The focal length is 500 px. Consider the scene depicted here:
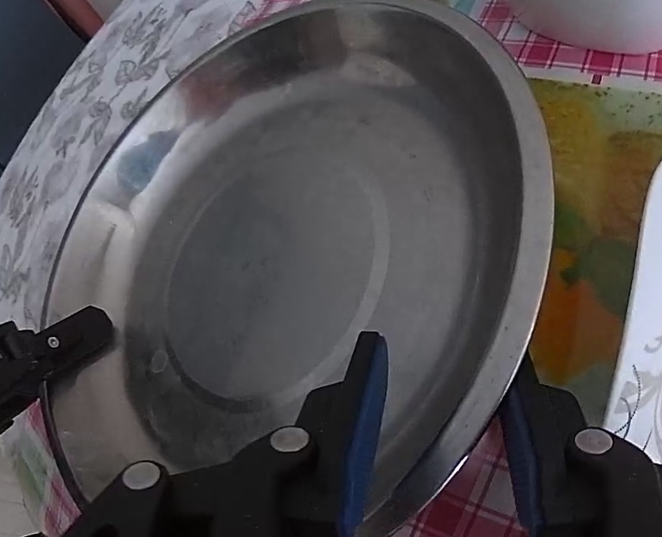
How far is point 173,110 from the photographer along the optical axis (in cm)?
23.8

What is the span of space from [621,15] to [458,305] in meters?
0.112

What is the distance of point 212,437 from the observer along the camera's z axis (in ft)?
0.586

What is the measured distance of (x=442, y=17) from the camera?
149mm

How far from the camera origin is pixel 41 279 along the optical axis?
30.7 centimetres

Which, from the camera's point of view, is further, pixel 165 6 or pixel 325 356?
pixel 165 6

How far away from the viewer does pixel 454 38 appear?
0.145 metres

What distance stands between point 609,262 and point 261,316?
125mm

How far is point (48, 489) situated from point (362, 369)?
0.725ft

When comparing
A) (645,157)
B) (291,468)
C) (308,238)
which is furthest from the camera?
(308,238)

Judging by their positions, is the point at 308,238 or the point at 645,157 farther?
the point at 308,238

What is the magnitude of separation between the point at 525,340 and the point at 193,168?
191 mm

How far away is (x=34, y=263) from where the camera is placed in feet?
1.067

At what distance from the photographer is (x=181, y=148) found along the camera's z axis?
24.3 centimetres

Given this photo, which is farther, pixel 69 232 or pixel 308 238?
pixel 69 232

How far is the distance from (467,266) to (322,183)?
0.239 feet

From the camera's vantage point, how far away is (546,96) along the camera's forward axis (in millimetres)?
160

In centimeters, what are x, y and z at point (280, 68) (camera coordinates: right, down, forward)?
(-2.6, -9.1, 21.6)

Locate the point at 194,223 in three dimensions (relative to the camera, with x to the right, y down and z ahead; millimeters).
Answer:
(-66, -20, 230)

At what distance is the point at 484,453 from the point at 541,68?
140mm

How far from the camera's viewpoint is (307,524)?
0.069m

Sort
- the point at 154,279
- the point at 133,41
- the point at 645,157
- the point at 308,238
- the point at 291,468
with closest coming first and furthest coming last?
1. the point at 291,468
2. the point at 645,157
3. the point at 308,238
4. the point at 154,279
5. the point at 133,41

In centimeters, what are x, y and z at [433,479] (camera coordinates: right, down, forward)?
(2.0, 4.7, 10.0)
